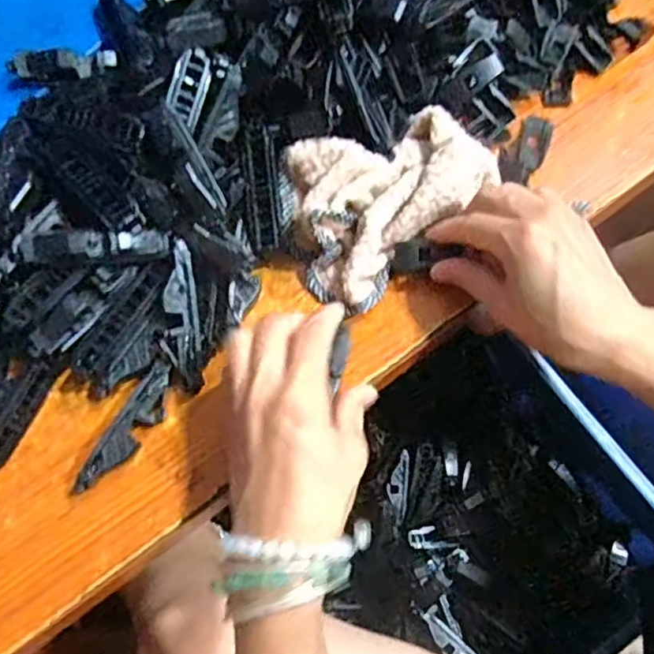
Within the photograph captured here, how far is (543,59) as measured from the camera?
16.67 inches

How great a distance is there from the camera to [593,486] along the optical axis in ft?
2.183

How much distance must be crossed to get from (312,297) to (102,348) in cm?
12.3

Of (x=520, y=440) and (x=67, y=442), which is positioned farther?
(x=520, y=440)

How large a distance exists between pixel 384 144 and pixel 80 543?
0.920ft

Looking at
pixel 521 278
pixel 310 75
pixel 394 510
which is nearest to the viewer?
pixel 521 278

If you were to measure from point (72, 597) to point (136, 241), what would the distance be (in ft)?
0.626

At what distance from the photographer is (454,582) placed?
598 mm

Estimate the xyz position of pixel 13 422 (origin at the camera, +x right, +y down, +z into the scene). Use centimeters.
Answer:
(-17.5, 5.4, 36.1)

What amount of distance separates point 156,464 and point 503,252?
0.716 ft

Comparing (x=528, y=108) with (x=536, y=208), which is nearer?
(x=536, y=208)

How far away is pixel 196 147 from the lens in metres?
0.371

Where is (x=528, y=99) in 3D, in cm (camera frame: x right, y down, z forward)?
(13.6, -15.3, 42.6)

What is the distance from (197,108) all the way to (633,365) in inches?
11.05

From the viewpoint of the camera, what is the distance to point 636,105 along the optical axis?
0.426 metres

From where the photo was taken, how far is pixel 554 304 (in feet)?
1.012

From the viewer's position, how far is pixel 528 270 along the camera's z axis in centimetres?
31.1

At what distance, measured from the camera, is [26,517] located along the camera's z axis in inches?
13.60

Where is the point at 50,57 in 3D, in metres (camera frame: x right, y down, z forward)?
(-0.160, -0.157, 0.386)

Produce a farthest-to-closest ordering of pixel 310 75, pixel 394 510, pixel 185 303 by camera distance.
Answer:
pixel 394 510 → pixel 310 75 → pixel 185 303

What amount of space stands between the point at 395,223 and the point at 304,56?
0.121 meters

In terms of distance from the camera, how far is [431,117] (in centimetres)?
38.3

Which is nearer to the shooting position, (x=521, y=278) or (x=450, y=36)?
(x=521, y=278)
